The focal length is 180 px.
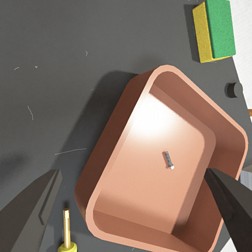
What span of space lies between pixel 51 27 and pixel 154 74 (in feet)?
0.462

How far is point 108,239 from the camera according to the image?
202 mm

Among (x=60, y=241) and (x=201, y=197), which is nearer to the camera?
(x=60, y=241)

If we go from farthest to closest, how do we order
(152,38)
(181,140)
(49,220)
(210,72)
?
(210,72), (181,140), (152,38), (49,220)

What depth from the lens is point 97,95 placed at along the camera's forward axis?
252mm

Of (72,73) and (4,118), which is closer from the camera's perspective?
(4,118)

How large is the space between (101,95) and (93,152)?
0.267 ft

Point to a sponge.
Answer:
(214, 30)

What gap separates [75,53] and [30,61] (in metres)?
0.055

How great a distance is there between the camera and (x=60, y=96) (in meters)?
0.229

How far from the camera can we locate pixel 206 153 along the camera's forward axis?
0.358 meters

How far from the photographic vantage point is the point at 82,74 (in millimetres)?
241

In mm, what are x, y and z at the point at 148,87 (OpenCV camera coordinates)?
(28, -48, 218)

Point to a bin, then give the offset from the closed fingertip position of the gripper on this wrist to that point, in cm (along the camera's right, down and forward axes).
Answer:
(144, 174), offset (2.4, 4.4, 16.1)

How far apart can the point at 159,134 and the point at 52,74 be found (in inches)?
7.37

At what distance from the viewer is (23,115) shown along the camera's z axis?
0.694 ft

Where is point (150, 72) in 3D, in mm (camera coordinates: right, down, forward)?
(31, -68, 227)

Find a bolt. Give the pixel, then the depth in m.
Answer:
(169, 160), 0.305 m

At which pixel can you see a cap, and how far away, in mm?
(235, 90), 371 mm

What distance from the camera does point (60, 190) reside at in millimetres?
235

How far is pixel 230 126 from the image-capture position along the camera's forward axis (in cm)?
31.0
